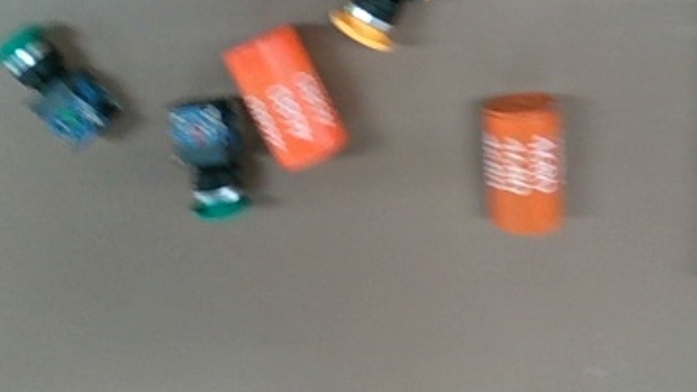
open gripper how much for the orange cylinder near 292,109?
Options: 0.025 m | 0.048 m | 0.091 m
0.048 m
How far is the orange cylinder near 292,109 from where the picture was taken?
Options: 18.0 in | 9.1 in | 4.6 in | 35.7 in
18.0 in
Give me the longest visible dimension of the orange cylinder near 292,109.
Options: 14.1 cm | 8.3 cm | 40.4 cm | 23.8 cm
8.3 cm
